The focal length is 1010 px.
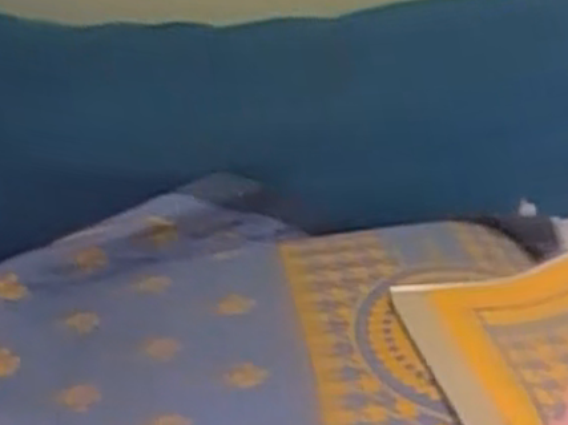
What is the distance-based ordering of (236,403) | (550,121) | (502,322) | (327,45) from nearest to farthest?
1. (236,403)
2. (502,322)
3. (327,45)
4. (550,121)

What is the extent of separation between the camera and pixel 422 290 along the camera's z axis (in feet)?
3.091

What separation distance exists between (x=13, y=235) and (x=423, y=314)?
508mm

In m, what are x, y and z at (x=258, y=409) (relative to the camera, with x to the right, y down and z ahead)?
(-0.021, 0.164, 0.836)

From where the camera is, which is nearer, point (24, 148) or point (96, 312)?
point (96, 312)

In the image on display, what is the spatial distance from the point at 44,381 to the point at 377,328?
0.958ft

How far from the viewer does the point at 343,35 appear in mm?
1118

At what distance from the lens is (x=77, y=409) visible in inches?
33.13

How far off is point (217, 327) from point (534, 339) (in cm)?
28.5

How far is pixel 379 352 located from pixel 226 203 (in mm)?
253

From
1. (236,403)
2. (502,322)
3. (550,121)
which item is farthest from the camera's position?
(550,121)

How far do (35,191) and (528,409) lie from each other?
0.635 m

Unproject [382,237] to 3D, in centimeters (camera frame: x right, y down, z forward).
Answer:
(10.2, 2.6, 104.7)

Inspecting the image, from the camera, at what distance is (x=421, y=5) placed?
113.7 cm

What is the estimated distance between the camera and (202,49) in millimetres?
1165

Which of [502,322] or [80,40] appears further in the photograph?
[80,40]

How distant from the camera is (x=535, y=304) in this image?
932 mm

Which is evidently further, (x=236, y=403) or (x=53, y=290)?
(x=53, y=290)

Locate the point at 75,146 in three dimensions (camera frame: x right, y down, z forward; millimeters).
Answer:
(-242, -76, 1190)

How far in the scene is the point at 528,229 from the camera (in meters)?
1.085

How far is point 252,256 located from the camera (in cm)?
102.4

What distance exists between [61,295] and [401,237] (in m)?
0.345

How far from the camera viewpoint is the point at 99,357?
89.8 cm
